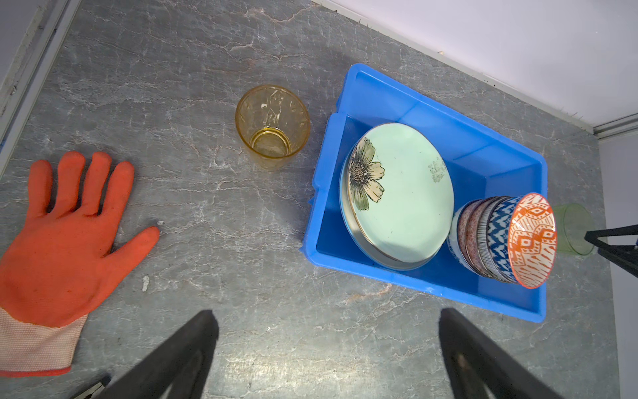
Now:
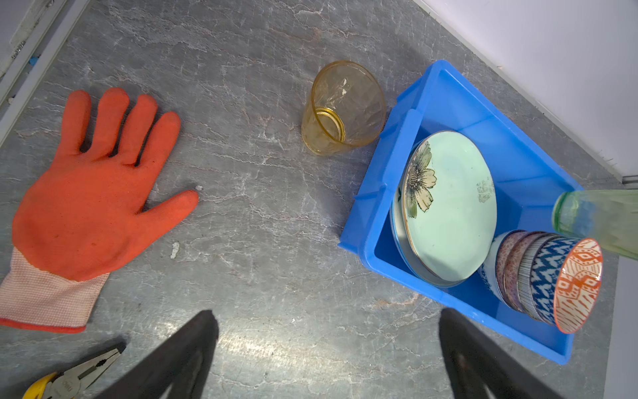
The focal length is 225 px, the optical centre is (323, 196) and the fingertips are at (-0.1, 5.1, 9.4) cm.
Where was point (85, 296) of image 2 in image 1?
[66, 340]
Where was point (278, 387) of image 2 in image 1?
[264, 395]
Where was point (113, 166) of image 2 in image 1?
[76, 218]
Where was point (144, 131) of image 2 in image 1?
[101, 183]
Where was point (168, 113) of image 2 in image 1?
[121, 163]
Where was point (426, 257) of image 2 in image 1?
[384, 245]
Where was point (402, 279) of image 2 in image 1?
[360, 271]
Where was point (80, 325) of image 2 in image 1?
[65, 366]
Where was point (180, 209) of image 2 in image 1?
[143, 245]
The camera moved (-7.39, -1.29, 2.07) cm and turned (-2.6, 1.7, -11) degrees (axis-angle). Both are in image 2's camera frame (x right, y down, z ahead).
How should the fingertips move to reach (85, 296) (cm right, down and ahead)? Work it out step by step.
Same point in image 1: (66, 340)
Lens distortion: small
With the camera's turn undone = (66, 340) rotated by (2.6, -1.7, 11) degrees = (34, 279)
Disparity in x = 34 - 85 = -51 px
Pixels from centre = 34 - 323 = -289 px
Depth = (focal length × move right - pixels from centre × move ahead) / disparity = (225 × (-7.39) - (-289) × 2.07) / (-51) = (-1662.75 - (-598.23)) / (-51) = -1064.52 / (-51) = 20.9 cm
Right of the camera ≈ -22.2 cm
Down from the camera ≈ 8.7 cm
From the fingertips = (right, down, depth) - fingertips = (-22.2, 8.7, 20.9) - (-0.1, 5.1, 9.4) = (-22.1, 3.6, 11.5) cm
If I closed now, would that point be between the fingertips? no
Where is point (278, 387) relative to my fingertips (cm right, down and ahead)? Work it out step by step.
Same point in image 1: (264, 395)
Lens distortion: small
With the camera's turn undone = (264, 395) rotated by (2.6, -1.7, 11) degrees = (224, 365)
Disparity in x = 224 - 278 = -54 px
Pixels from centre = 224 - 323 = -99 px
Depth = (focal length × move right - pixels from centre × move ahead) / disparity = (225 × (-7.39) - (-99) × 2.07) / (-54) = (-1662.75 - (-204.93)) / (-54) = -1457.82 / (-54) = 27.0 cm
Right of the camera ≈ -5.4 cm
Down from the camera ≈ 21.5 cm
From the fingertips = (right, down, depth) - fingertips = (-5.4, 21.5, 27.0) - (-0.1, 5.1, 9.4) = (-5.3, 16.4, 17.6) cm
If I closed now, would that point be between the fingertips? no
